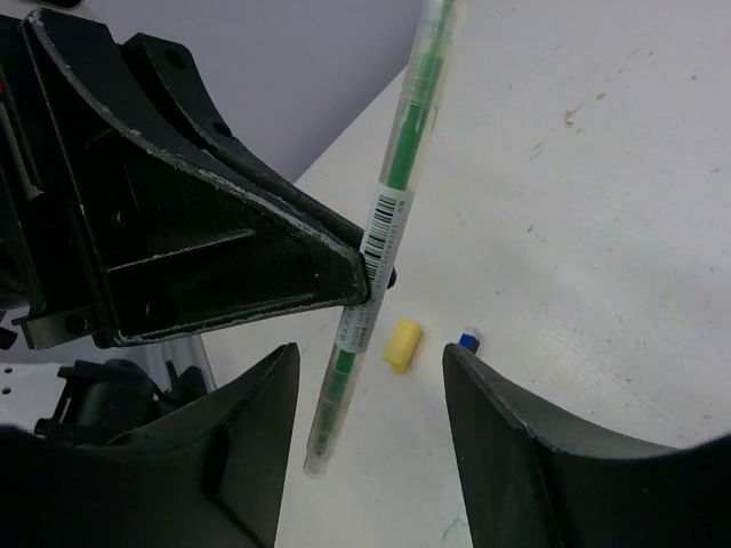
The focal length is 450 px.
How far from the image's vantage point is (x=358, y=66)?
25.61 inches

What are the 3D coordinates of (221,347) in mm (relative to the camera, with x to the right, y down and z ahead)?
(-189, 82, 552)

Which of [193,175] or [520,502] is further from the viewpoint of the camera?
[193,175]

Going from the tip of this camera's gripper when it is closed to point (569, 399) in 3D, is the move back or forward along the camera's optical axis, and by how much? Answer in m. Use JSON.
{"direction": "forward", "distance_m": 0.151}

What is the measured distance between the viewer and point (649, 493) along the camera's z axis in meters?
0.044

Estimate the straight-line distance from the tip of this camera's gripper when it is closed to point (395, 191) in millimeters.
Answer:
58

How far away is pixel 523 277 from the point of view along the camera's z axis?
36.6 centimetres

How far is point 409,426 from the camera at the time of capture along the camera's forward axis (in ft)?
1.174

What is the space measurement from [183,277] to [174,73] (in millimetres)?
70

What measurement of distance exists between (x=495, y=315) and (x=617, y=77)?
0.850 feet

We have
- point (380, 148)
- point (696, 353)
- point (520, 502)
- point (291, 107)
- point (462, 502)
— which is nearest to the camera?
point (520, 502)

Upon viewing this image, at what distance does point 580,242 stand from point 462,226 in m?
0.113

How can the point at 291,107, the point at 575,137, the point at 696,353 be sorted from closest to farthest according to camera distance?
the point at 696,353 < the point at 575,137 < the point at 291,107

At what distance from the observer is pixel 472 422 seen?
0.109 meters

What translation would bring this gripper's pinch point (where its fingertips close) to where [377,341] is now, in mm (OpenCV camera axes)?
(4, 39, 269)

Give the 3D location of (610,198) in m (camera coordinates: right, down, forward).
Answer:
(0.189, -0.067, 0.357)

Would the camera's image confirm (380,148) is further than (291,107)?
No

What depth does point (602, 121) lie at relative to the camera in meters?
0.398

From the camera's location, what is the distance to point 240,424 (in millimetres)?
87

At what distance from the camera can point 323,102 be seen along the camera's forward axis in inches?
25.77

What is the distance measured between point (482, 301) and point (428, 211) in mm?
130

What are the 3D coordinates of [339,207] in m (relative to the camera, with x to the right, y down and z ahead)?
(-0.043, -0.091, 0.557)

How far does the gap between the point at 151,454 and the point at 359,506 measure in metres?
0.324

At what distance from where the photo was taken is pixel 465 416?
4.58 inches

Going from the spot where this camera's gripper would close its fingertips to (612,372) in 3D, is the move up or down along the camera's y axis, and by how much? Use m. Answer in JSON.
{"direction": "down", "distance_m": 0.043}

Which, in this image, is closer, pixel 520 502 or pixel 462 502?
pixel 520 502

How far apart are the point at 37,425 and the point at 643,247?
0.481 meters
